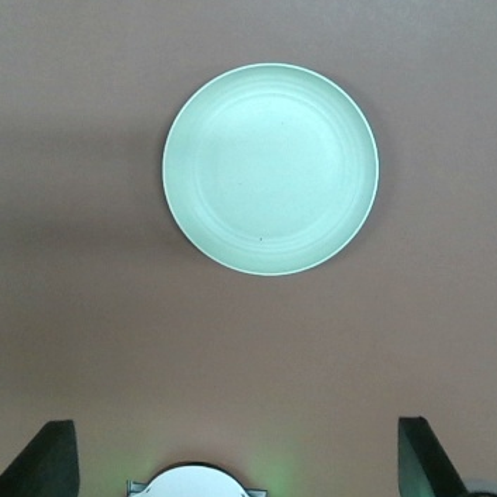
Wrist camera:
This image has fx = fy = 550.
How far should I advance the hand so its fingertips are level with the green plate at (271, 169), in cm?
That'd be 43.4 centimeters.
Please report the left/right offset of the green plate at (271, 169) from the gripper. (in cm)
Roughly 1.2 centimeters right for the green plate at (271, 169).
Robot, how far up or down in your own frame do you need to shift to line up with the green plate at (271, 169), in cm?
About 7.5 centimeters up.
